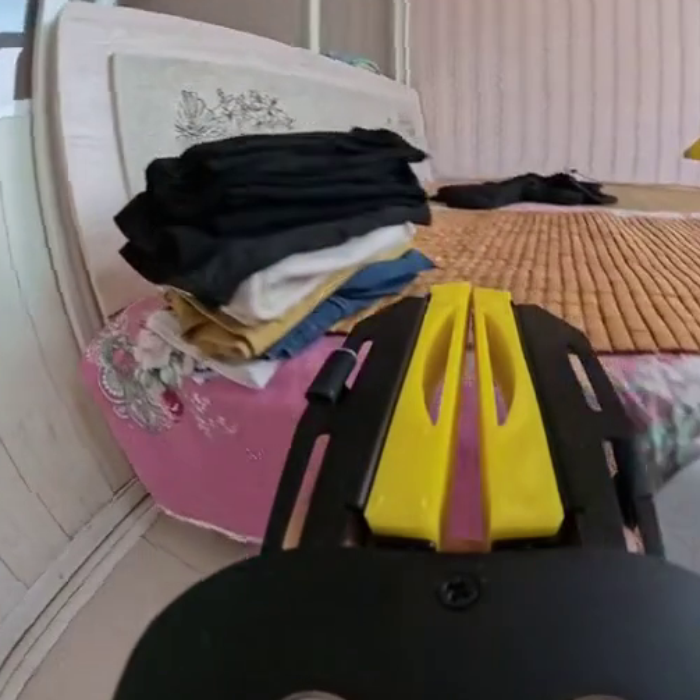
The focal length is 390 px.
Question: How far back from the lens is the surface at [505, 215]?
[A] 1.15m [B] 2.31m
Answer: [A]

Question: Depth comparison between the surface at [490, 96] and the surface at [234, 331]: which is farther?
[A] the surface at [490, 96] [B] the surface at [234, 331]
Answer: [A]

Question: Can you tell how far the surface at [689, 43] is from the camera?
[A] 0.63m [B] 1.22m
Answer: [B]

